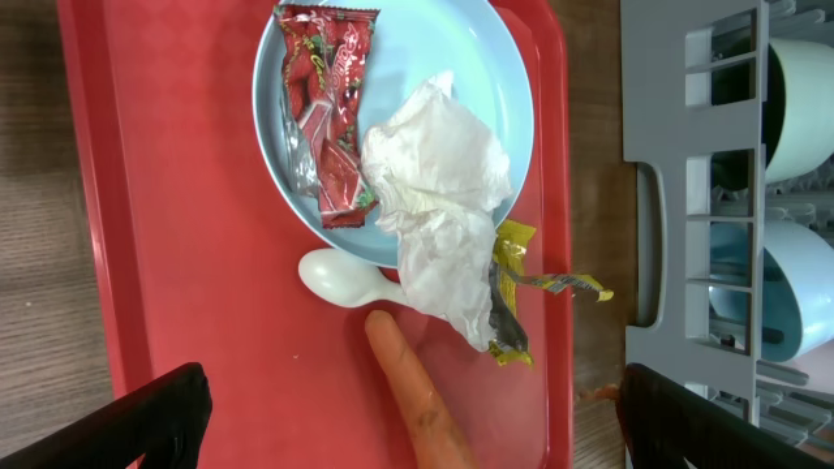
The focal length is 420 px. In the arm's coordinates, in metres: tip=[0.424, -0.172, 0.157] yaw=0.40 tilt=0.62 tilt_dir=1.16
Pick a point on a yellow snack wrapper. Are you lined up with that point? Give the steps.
Yellow snack wrapper: pixel (521, 280)
Spot straight below the gripper: (281, 282)
Error right in the image ≈ 0.143 m
Error up in the image ≈ -0.002 m
Image right, in the arm's axes = (cos(yaw), sin(yaw)) = (cos(0.40), sin(0.40)) = (0.921, 0.389)
Image up, in the arm's axes = (-sin(yaw), cos(yaw)) = (-0.389, 0.921)
Move = error right * image right + error up * image up = 0.143 * (0.921, 0.389) + (-0.002) * (-0.389, 0.921) = (0.132, 0.054) m
New position = tip + move = (0.424, -0.172) + (0.132, 0.054) = (0.556, -0.118) m
Length of the move = sqrt(0.132^2 + 0.054^2) = 0.143 m
Lined up (within 0.02 m)? 0.143 >= 0.02, so no
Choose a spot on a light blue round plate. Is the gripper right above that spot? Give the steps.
Light blue round plate: pixel (508, 78)
Spot straight below the gripper: (281, 282)
Error right in the image ≈ 0.148 m
Error up in the image ≈ 0.135 m
Image right, in the arm's axes = (cos(yaw), sin(yaw)) = (cos(0.40), sin(0.40)) = (0.921, 0.389)
Image up, in the arm's axes = (-sin(yaw), cos(yaw)) = (-0.389, 0.921)
Move = error right * image right + error up * image up = 0.148 * (0.921, 0.389) + 0.135 * (-0.389, 0.921) = (0.084, 0.182) m
New position = tip + move = (0.424, -0.172) + (0.084, 0.182) = (0.508, 0.010) m
Length of the move = sqrt(0.084^2 + 0.182^2) = 0.200 m
Lined up (within 0.02 m)? 0.200 >= 0.02, so no
